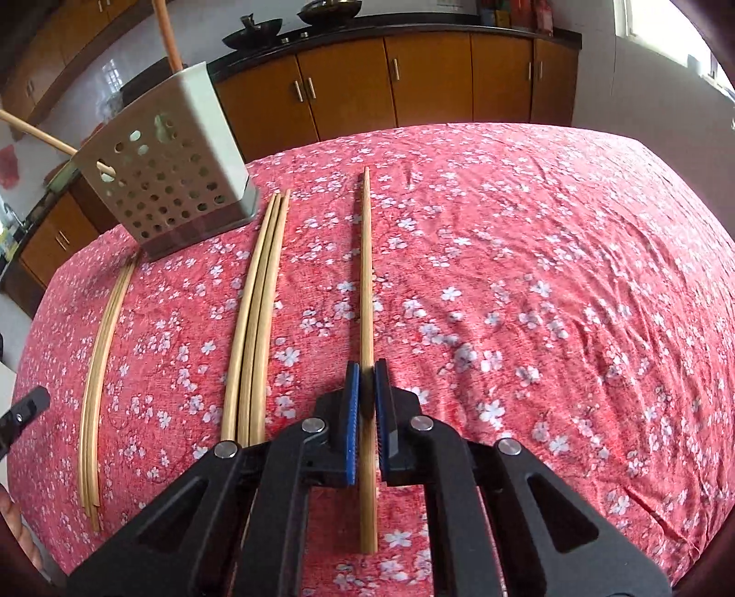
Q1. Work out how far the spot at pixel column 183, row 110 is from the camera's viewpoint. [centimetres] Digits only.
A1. 12.8

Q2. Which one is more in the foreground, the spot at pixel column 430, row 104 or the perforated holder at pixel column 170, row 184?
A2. perforated holder at pixel column 170, row 184

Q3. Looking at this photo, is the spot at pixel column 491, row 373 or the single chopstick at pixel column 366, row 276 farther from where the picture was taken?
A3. single chopstick at pixel column 366, row 276

